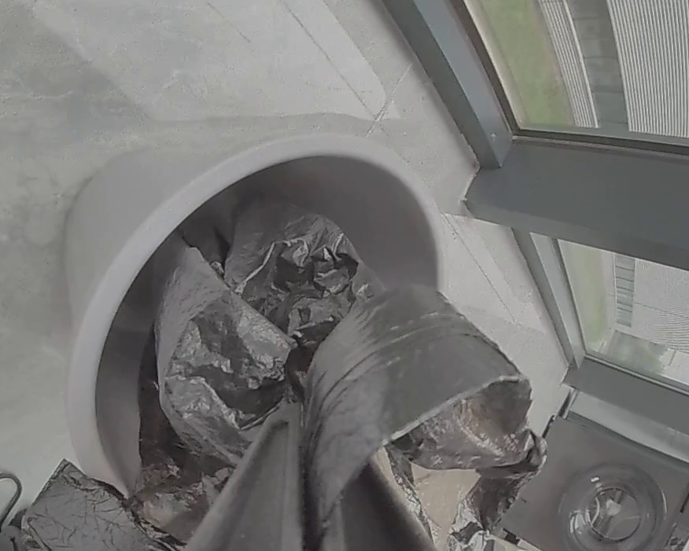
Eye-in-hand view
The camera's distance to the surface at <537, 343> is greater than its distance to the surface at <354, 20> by 86.1 centimeters.
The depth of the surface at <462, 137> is 62.7 centimeters.
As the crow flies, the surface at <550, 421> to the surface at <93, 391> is 216.8 centimeters.
